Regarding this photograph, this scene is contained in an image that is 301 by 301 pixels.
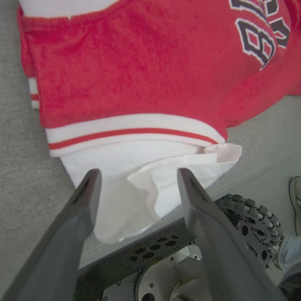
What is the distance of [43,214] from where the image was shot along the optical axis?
122 millimetres

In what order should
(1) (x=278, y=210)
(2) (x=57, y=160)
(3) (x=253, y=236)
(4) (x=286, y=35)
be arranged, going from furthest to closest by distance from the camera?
(1) (x=278, y=210), (3) (x=253, y=236), (4) (x=286, y=35), (2) (x=57, y=160)

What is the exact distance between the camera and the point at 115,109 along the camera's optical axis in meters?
0.12

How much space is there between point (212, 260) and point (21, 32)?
0.465 feet

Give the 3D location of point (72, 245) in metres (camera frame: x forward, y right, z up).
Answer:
(0.070, -0.028, -0.034)

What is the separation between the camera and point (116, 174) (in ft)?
0.43

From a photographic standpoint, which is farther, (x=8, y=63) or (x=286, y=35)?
(x=286, y=35)

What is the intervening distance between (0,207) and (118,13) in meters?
0.13

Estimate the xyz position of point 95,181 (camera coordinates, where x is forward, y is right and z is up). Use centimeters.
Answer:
(9.4, -2.6, -1.4)

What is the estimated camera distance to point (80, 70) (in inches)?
4.52

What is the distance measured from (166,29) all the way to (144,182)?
0.316 feet

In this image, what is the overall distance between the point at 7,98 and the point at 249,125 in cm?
23.4

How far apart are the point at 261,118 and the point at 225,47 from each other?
0.459 feet

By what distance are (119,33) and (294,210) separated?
108.1cm

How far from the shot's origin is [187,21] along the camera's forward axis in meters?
0.13

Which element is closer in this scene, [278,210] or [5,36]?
[5,36]

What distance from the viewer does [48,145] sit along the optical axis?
113mm

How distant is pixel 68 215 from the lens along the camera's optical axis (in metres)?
0.07

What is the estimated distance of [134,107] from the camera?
0.13 meters

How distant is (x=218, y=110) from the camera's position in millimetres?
177

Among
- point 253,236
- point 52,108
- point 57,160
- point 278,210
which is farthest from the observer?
point 278,210

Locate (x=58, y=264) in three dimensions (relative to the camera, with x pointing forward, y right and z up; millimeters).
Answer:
(61, -29, -36)

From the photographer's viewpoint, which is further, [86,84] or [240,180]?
[240,180]
